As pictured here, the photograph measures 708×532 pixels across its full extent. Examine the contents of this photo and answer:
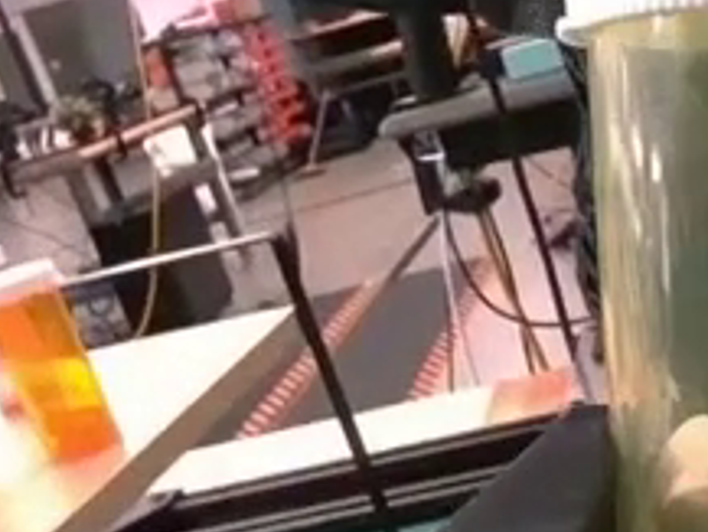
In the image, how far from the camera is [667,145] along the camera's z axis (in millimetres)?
86

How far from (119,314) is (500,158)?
354.3 cm

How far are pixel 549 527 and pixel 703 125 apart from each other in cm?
3.5

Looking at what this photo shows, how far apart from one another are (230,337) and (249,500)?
20.5 cm

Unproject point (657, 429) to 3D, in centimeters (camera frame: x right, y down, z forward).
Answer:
(2.6, 1.4, 8.8)

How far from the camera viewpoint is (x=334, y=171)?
495.9cm

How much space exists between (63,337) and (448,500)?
24.1cm

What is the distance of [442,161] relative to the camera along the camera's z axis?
1.069m

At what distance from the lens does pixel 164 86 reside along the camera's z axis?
488.2cm

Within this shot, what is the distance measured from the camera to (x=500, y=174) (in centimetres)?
116.2

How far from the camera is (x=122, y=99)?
4827mm

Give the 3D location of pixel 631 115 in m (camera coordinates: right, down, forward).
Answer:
(0.023, -0.013, 0.088)

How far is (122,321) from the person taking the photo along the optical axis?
4.412 metres

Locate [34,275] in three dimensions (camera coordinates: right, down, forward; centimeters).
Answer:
(-9.5, 0.3, 36.5)

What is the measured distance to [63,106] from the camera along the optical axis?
4.694 meters

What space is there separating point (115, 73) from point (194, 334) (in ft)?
14.756

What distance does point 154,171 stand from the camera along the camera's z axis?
4.530 metres
